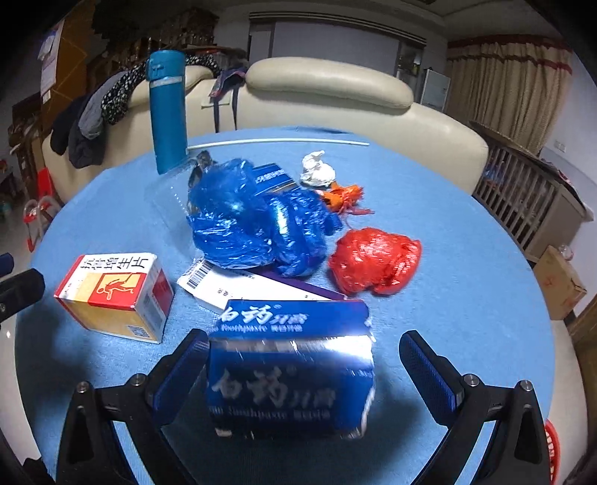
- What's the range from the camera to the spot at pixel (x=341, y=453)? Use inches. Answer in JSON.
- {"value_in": 3.8}
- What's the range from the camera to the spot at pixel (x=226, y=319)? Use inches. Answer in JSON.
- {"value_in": 4.5}
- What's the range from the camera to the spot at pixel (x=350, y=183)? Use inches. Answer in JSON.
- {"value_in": 14.0}
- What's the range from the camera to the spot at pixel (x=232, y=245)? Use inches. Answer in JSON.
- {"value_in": 5.7}
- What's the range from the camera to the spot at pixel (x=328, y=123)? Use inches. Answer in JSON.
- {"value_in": 24.2}
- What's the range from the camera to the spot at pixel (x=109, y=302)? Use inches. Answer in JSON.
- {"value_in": 3.9}
